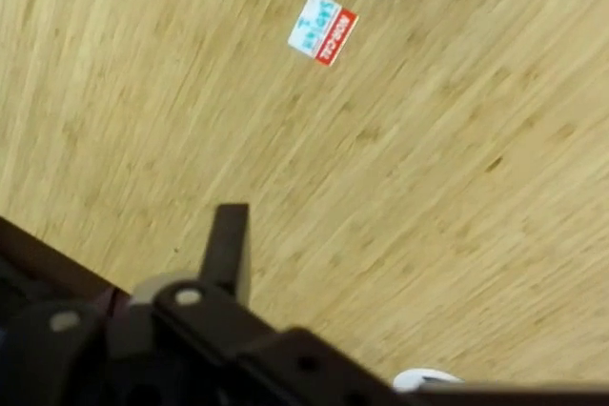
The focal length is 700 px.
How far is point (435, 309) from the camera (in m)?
0.67
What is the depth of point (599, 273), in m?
0.57
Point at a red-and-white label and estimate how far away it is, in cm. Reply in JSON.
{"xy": [318, 36], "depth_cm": 51.2}
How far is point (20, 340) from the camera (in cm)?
10.2
